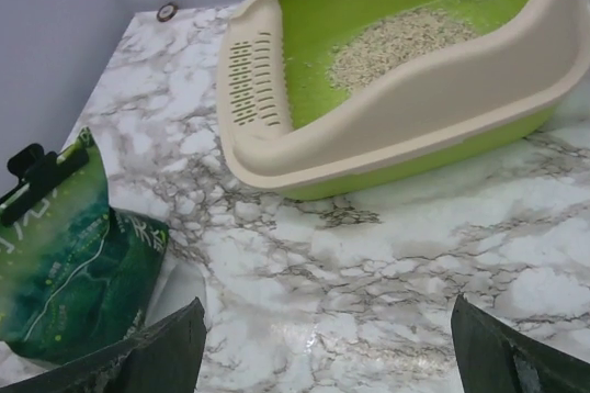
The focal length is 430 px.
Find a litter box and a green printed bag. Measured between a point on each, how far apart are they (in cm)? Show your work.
Litter box: pixel (302, 139), depth ≈ 38.1 cm
Green printed bag: pixel (75, 266), depth ≈ 40.6 cm
Difference across the image ≈ 24.6 cm
Depth difference = 40.6 - 38.1 = 2.5 cm
Total distance = √(difference across the image² + depth difference²) = √(24.6² + 2.5²) = 24.7 cm
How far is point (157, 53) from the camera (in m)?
0.686
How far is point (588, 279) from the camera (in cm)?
36.8
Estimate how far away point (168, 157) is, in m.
0.588
